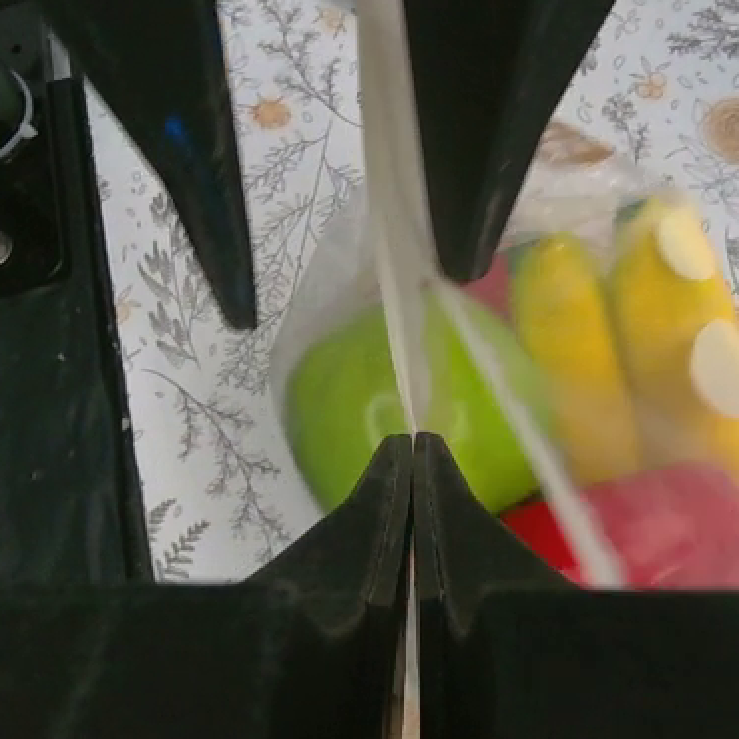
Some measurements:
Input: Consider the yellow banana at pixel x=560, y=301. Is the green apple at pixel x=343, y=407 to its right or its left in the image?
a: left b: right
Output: a
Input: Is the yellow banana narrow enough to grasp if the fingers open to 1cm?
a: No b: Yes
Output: a
